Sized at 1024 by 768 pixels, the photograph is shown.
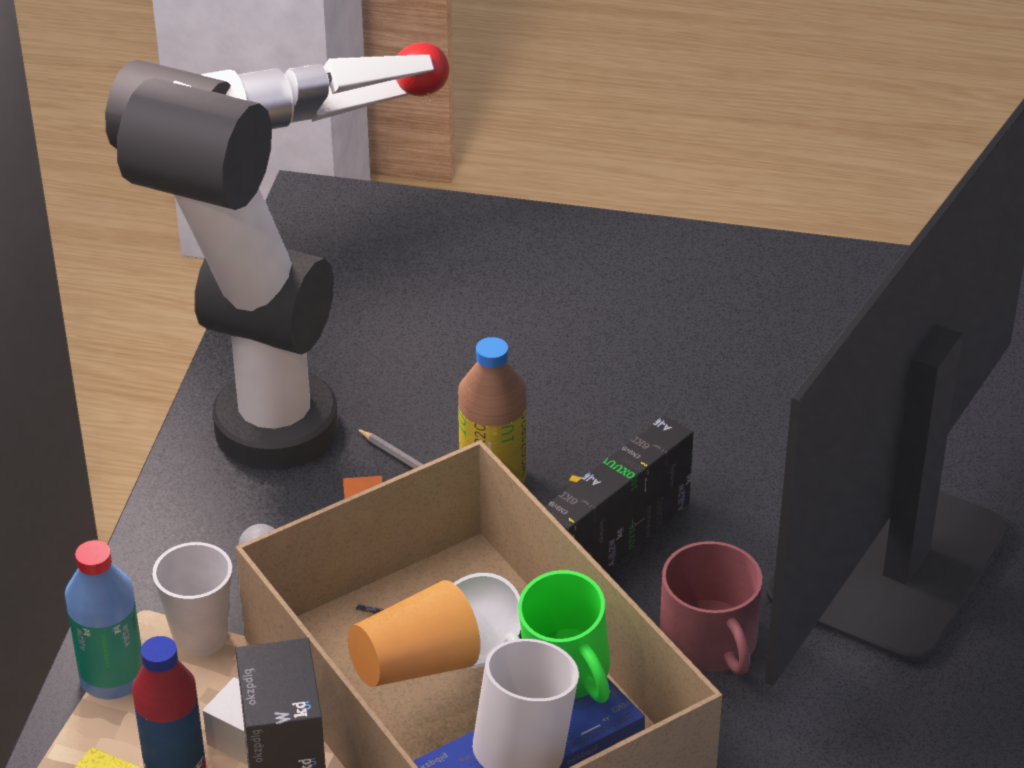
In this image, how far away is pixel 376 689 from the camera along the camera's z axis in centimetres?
227.3

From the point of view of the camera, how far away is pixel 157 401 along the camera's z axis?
3729mm

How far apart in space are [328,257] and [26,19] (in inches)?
76.70

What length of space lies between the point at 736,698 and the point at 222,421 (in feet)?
1.963

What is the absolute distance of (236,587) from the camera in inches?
93.65

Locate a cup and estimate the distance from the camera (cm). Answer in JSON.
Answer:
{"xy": [416, 637], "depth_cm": 214.7}

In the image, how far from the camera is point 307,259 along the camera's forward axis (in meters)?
2.398

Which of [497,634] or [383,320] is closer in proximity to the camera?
[497,634]

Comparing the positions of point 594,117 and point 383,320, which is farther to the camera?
point 594,117

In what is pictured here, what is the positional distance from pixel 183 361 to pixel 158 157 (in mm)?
1652

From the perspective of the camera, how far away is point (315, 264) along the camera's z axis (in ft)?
7.857

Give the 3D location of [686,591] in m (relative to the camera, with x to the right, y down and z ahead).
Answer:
(0.163, 0.194, 2.345)

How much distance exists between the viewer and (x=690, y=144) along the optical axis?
166.04 inches

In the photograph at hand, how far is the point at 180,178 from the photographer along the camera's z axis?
216.7cm

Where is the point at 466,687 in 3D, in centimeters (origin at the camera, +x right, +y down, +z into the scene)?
(-4.1, 27.5, 227.4)

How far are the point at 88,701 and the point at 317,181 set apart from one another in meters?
0.808

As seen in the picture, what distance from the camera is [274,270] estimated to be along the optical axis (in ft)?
7.706

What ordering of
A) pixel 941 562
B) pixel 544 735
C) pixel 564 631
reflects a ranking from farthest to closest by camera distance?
pixel 941 562, pixel 564 631, pixel 544 735
